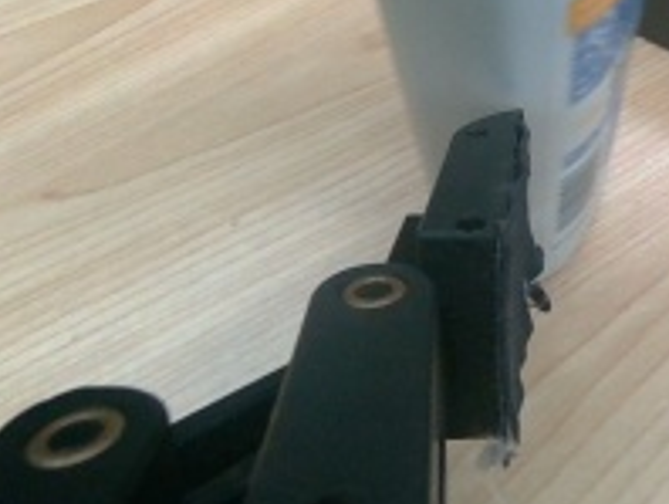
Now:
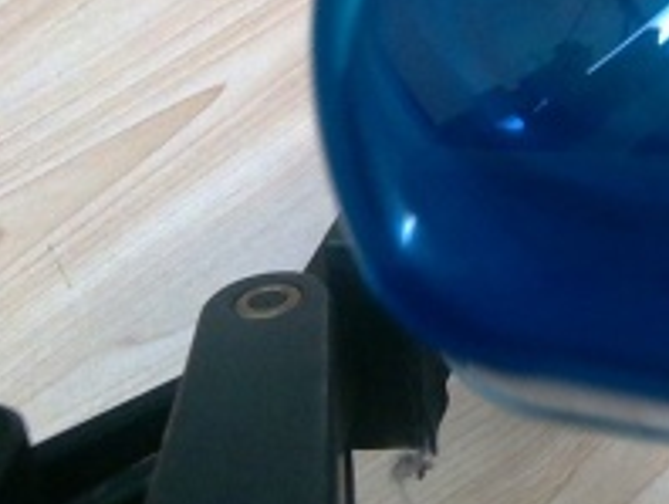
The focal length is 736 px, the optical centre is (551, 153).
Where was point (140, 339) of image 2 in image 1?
[62, 194]
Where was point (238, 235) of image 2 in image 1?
[179, 104]
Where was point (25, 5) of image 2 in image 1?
out of view
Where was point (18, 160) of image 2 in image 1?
out of view
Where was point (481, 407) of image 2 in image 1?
hidden
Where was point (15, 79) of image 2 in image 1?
out of view
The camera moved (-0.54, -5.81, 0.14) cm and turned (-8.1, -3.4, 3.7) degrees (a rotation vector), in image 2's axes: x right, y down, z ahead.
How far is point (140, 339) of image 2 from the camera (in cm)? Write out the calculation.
Same point in image 1: (62, 194)
Lens distortion: small
Corrected for the turn = (62, 194) rotated by (8.1, 3.4, -3.7) degrees = (123, 119)
Shift in y = 119 - 339 = -220 px
Pixels from centre = 119 - 153 = -34 px
Depth = (focal length * move down - pixels from centre * move ahead) / shift = (736 * (-5.81) - (-34) * 0.14) / (-220) = (-4276.16 - (-4.76)) / (-220) = -4271.4 / (-220) = 19.4 cm
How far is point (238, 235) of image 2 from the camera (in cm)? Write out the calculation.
Same point in image 1: (179, 104)
Lens distortion: small
Corrected for the turn = (179, 104) rotated by (8.1, 3.4, -3.7) degrees = (221, 23)
Shift in y = 23 - 235 = -212 px
Pixels from centre = 23 - 153 = -130 px
Depth = (focal length * move down - pixels from centre * move ahead) / shift = (736 * (-5.81) - (-130) * 0.14) / (-212) = (-4276.16 - (-18.2)) / (-212) = -4257.96 / (-212) = 20.1 cm
